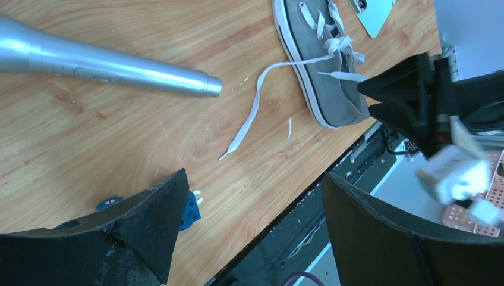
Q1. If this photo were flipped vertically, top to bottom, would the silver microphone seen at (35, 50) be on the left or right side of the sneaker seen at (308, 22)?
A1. Left.

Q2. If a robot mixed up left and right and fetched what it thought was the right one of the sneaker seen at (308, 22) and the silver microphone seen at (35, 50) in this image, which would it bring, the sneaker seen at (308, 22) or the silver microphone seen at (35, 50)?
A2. The silver microphone.

